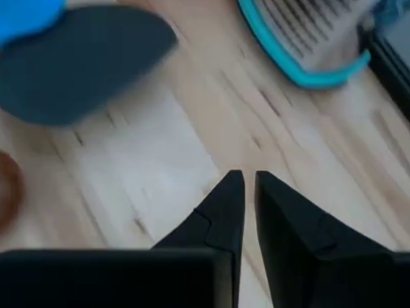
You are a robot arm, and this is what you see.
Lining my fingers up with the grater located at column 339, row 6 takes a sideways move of 0.080 m right.
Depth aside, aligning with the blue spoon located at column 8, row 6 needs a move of 0.161 m left and 0.055 m up.
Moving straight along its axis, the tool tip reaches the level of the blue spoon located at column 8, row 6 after 0.150 m.
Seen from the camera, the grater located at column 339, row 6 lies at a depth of 0.246 m.
